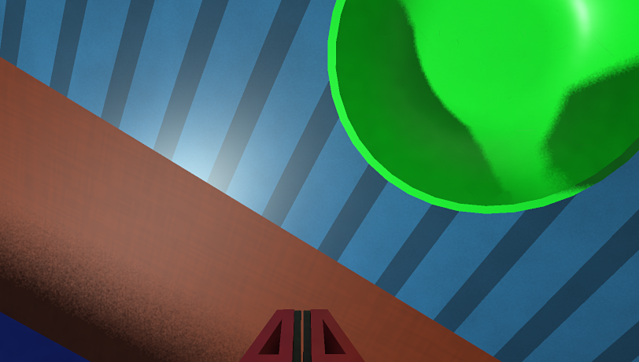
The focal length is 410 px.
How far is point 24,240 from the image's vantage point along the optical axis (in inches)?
10.65

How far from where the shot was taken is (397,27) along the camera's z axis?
0.16m

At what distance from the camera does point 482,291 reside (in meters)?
0.20

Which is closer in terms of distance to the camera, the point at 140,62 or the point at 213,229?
the point at 140,62

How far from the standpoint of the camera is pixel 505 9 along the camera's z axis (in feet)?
0.50

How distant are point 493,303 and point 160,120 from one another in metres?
0.19

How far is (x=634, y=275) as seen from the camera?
0.573 ft

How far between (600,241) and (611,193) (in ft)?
0.07

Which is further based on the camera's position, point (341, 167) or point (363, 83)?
point (341, 167)

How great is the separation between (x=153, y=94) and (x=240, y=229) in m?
0.08

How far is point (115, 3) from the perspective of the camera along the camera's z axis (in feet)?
0.65

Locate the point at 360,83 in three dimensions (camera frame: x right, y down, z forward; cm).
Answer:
(1.6, -3.8, 15.9)

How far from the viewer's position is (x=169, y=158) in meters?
0.22

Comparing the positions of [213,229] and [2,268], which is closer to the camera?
[213,229]

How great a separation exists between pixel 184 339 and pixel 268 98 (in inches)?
6.53

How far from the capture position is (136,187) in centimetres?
23.1

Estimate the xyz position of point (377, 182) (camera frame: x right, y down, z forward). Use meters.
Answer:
(0.027, 0.001, 0.192)
